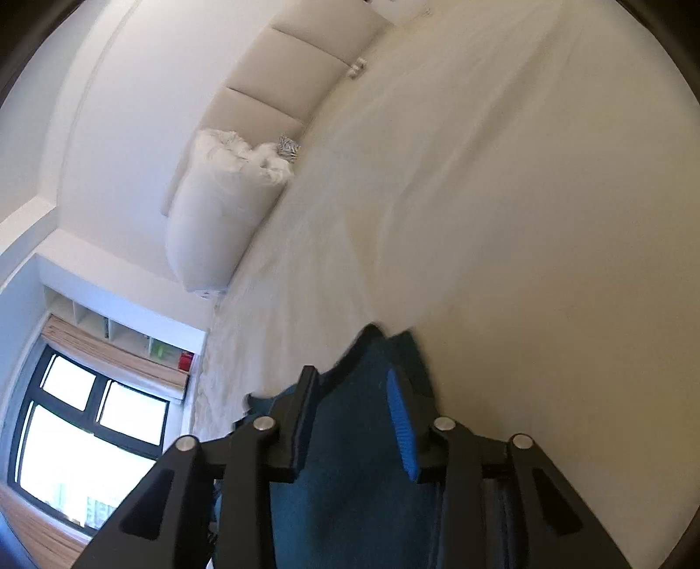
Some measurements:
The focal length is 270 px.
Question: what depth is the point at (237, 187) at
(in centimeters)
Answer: 86.2

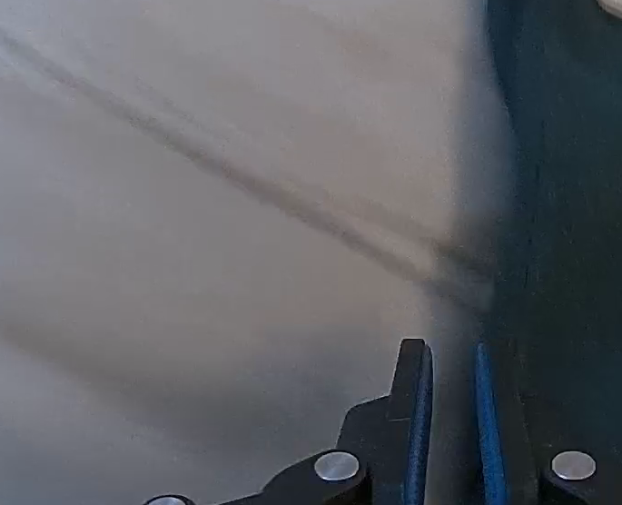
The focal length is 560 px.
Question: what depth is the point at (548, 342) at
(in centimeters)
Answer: 15.5

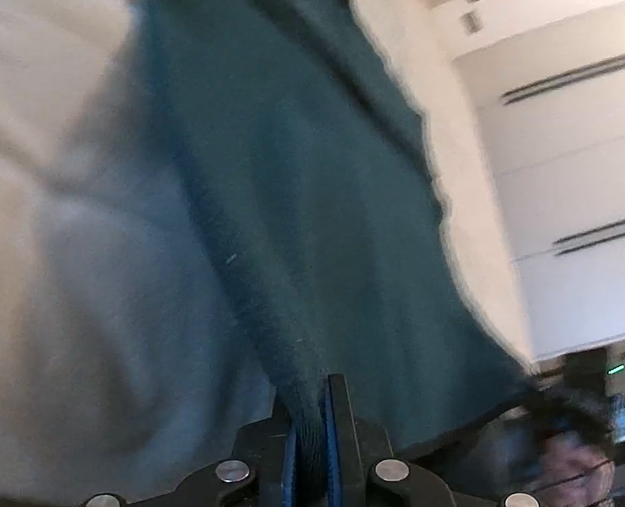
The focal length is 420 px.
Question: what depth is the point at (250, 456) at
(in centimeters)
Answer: 7.9

